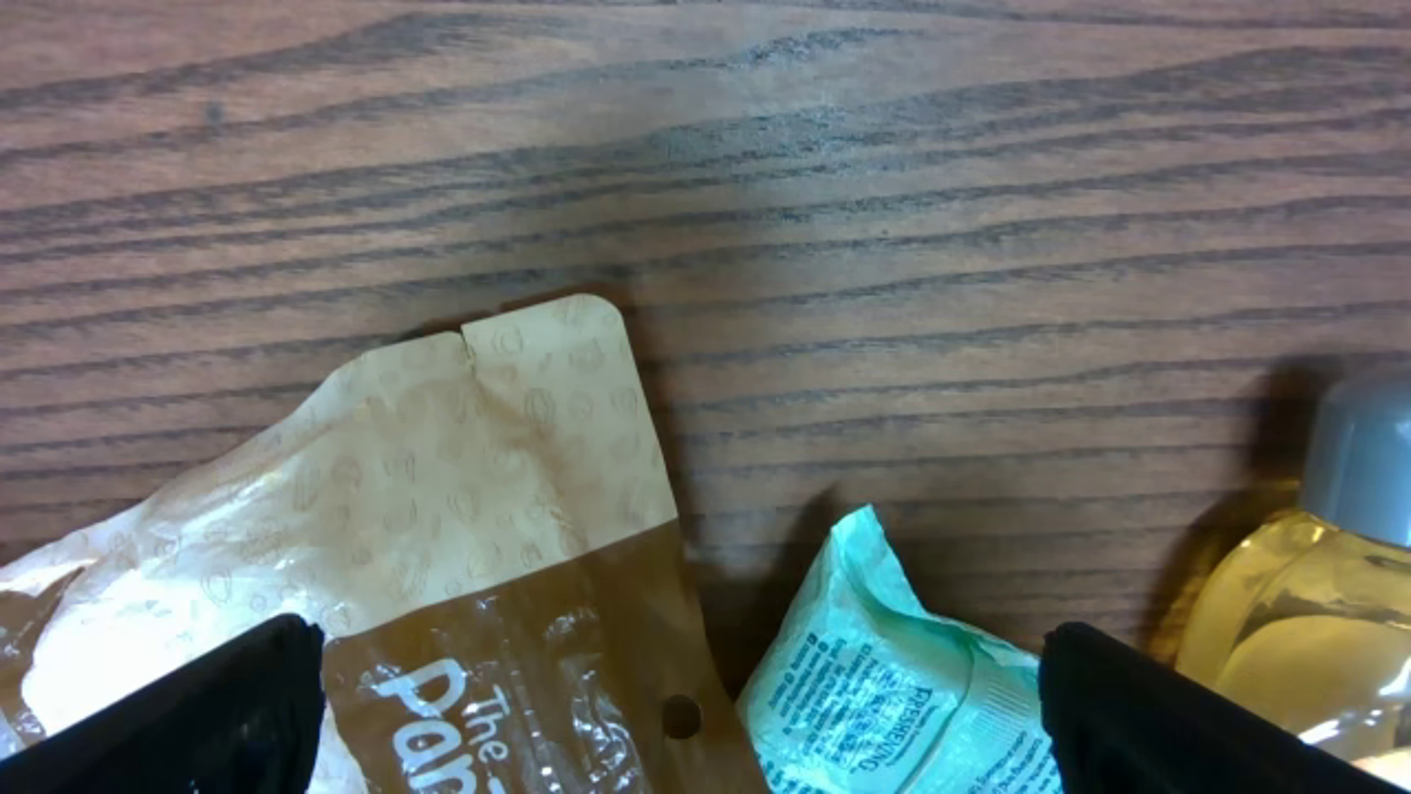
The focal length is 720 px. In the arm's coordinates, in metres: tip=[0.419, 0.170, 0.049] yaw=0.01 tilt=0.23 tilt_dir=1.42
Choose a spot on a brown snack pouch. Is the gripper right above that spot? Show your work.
Brown snack pouch: at (444, 514)
Spot straight below the gripper: (692, 552)
Error right in the picture ≈ -0.041 m
Error up in the picture ≈ 0.010 m
Picture right, in the arm's axes = (cos(yaw), sin(yaw)) = (cos(0.01), sin(0.01)) = (1.000, 0.010)
Picture up, in the arm's axes = (-sin(yaw), cos(yaw)) = (-0.010, 1.000)
Move = error right × picture right + error up × picture up = -0.041 × (1.000, 0.010) + 0.010 × (-0.010, 1.000) = (-0.041, 0.010) m
Target = tip + move = (0.419, 0.170) + (-0.041, 0.010) = (0.378, 0.180) m
Length of the move = √((-0.041)² + 0.010²) = 0.042 m
Lined up (within 0.02 m)? 0.042 ≥ 0.02, so no
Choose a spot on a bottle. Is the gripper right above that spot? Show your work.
Bottle: at (1295, 642)
Spot straight below the gripper: (692, 552)
Error right in the picture ≈ 0.105 m
Error up in the picture ≈ -0.014 m
Picture right, in the arm's axes = (cos(yaw), sin(yaw)) = (cos(0.01), sin(0.01)) = (1.000, 0.010)
Picture up, in the arm's axes = (-sin(yaw), cos(yaw)) = (-0.010, 1.000)
Move = error right × picture right + error up × picture up = 0.105 × (1.000, 0.010) + (-0.014) × (-0.010, 1.000) = (0.105, -0.013) m
Target = tip + move = (0.419, 0.170) + (0.105, -0.013) = (0.524, 0.157) m
Length of the move = √(0.105² + (-0.013)²) = 0.106 m
Lined up (within 0.02 m)? 0.106 ≥ 0.02, so no
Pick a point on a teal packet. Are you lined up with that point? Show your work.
Teal packet: at (889, 702)
Spot straight below the gripper: (692, 552)
Error right in the picture ≈ 0.033 m
Error up in the picture ≈ -0.022 m
Picture right, in the arm's axes = (cos(yaw), sin(yaw)) = (cos(0.01), sin(0.01)) = (1.000, 0.010)
Picture up, in the arm's axes = (-sin(yaw), cos(yaw)) = (-0.010, 1.000)
Move = error right × picture right + error up × picture up = 0.033 × (1.000, 0.010) + (-0.022) × (-0.010, 1.000) = (0.033, -0.022) m
Target = tip + move = (0.419, 0.170) + (0.033, -0.022) = (0.452, 0.148) m
Length of the move = √(0.033² + (-0.022)²) = 0.040 m
Lined up (within 0.02 m)? 0.040 ≥ 0.02, so no
